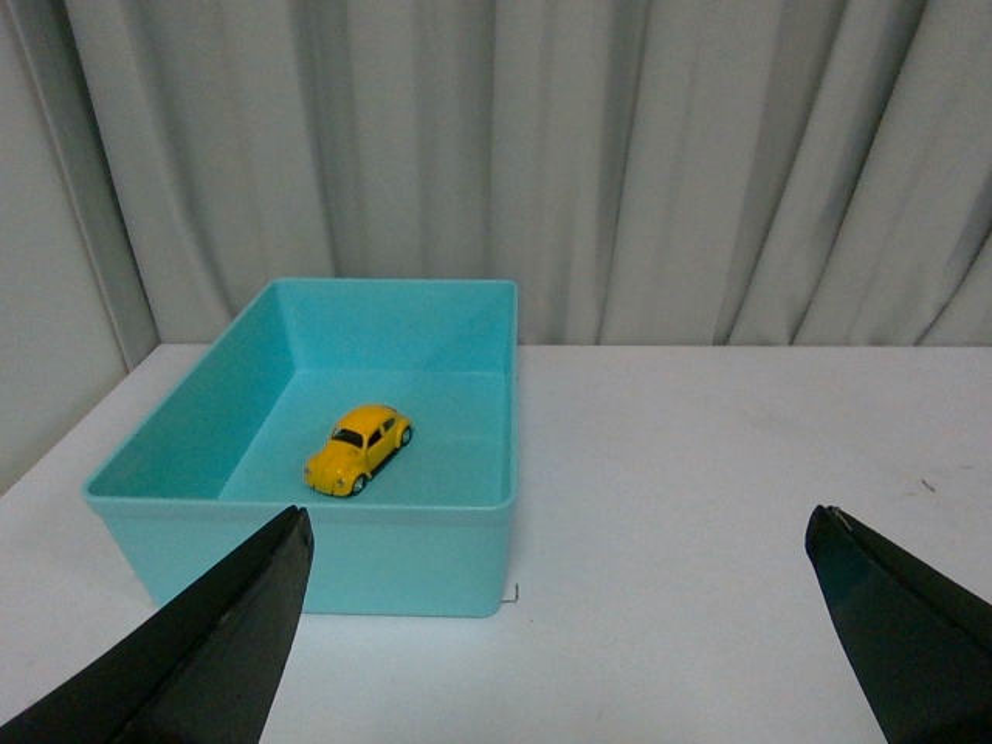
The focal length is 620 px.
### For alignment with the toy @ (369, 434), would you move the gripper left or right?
My answer: left.

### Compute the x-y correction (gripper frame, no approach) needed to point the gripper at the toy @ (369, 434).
Shift 0.10 m left and 0.20 m down.

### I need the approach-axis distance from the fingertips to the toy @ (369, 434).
The toy @ (369, 434) is 0.30 m ahead.

